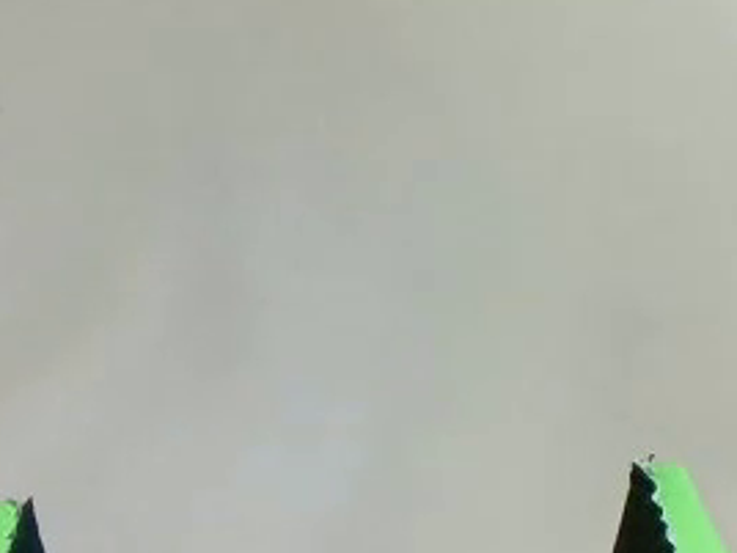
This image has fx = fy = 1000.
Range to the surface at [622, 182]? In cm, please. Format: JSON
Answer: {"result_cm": 45}
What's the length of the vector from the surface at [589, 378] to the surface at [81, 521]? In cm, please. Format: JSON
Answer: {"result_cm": 21}
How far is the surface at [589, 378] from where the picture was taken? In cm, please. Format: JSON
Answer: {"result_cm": 41}
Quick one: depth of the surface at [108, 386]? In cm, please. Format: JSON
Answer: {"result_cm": 35}
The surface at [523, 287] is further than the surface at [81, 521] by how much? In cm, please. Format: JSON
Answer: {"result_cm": 8}
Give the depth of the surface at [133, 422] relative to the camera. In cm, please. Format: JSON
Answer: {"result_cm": 35}
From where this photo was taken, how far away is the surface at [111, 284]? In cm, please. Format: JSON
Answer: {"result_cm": 36}
